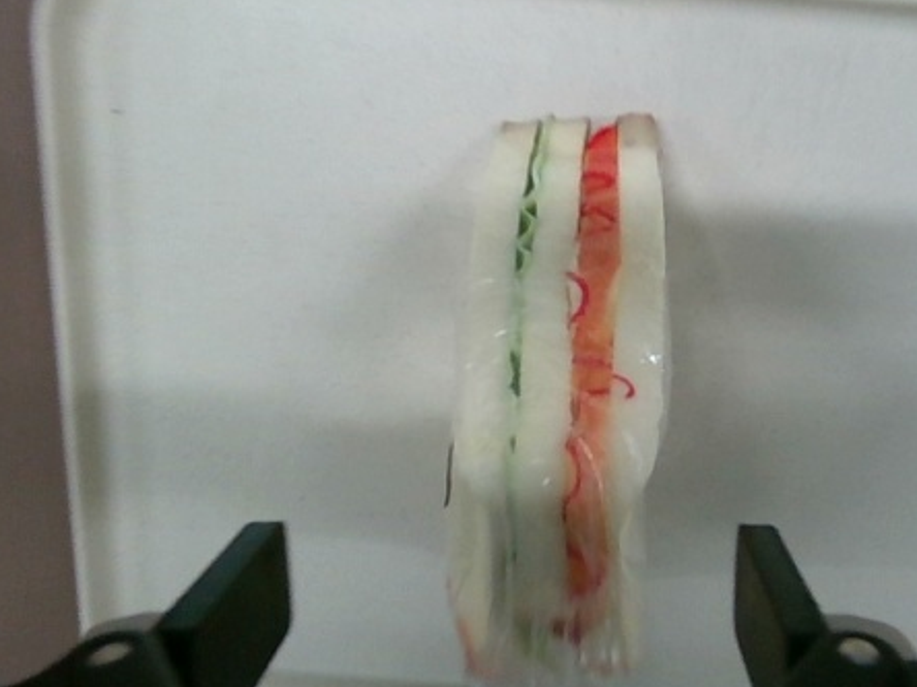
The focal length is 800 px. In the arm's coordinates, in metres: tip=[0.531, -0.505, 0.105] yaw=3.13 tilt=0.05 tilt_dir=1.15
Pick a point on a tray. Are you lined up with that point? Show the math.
Tray: pixel (903, 190)
Spot straight below the gripper: (520, 523)
Gap right in the image ≈ 0.109 m
Gap up in the image ≈ 0.061 m
Image right, in the arm's axes = (cos(yaw), sin(yaw)) = (cos(3.13), sin(3.13)) = (-1.000, 0.012)
Image up, in the arm's axes = (-sin(yaw), cos(yaw)) = (-0.012, -1.000)
Move = gap right × image right + gap up × image up = 0.109 × (-1.000, 0.012) + 0.061 × (-0.012, -1.000) = (-0.110, -0.060) m
New position = tip + move = (0.531, -0.505) + (-0.110, -0.060) = (0.421, -0.565) m
Length of the move = √((-0.110)² + (-0.060)²) = 0.125 m
Lined up (within 0.02 m)? 0.125 ≥ 0.02, so no
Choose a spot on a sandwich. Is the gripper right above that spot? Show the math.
Sandwich: pixel (552, 397)
Spot straight below the gripper: (520, 523)
Gap right in the image ≈ 0.007 m
Gap up in the image ≈ 0.024 m
Image right, in the arm's axes = (cos(yaw), sin(yaw)) = (cos(3.13), sin(3.13)) = (-1.000, 0.012)
Image up, in the arm's axes = (-sin(yaw), cos(yaw)) = (-0.012, -1.000)
Move = gap right × image right + gap up × image up = 0.007 × (-1.000, 0.012) + 0.024 × (-0.012, -1.000) = (-0.007, -0.024) m
New position = tip + move = (0.531, -0.505) + (-0.007, -0.024) = (0.524, -0.529) m
Length of the move = √((-0.007)² + (-0.024)²) = 0.025 m
Lined up (within 0.02 m)? 0.025 ≥ 0.02, so no
